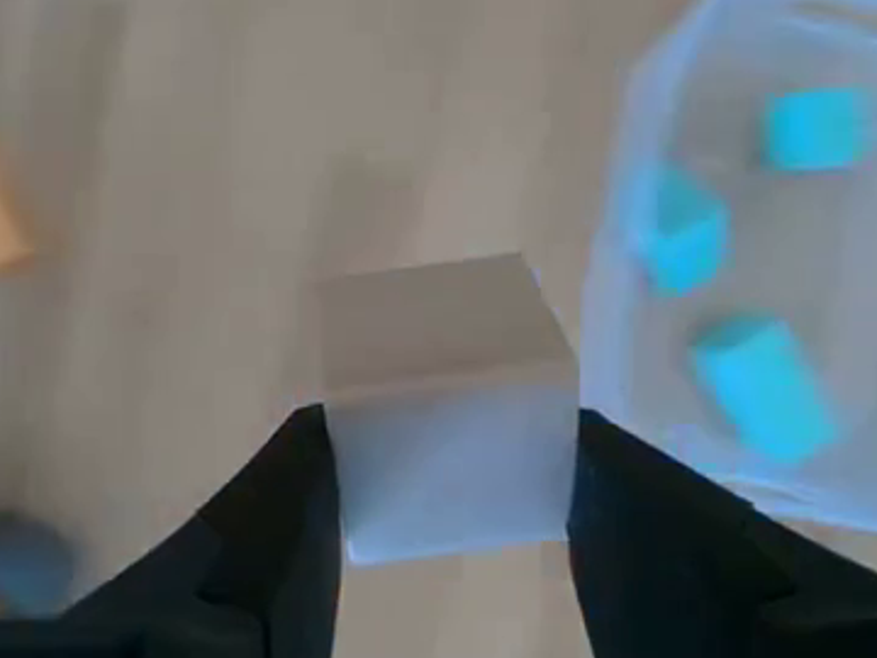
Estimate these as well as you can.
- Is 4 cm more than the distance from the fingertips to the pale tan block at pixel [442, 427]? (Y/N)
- Y.
